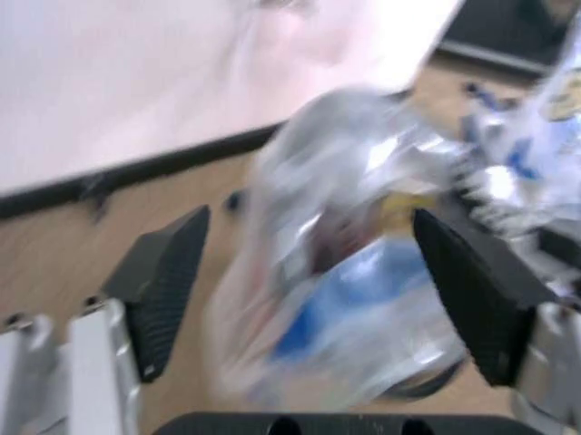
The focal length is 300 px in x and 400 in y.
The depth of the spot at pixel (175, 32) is 0.407 m.
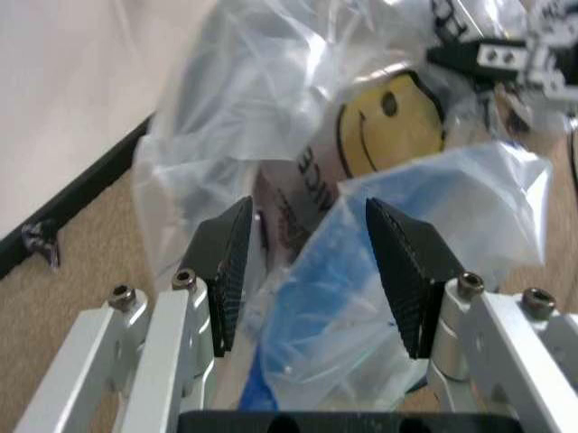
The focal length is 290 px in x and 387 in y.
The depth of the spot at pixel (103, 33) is 0.369 m.
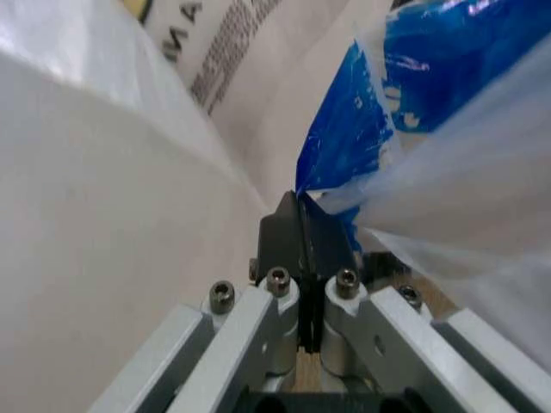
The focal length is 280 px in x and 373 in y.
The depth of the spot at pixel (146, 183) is 0.246 m.
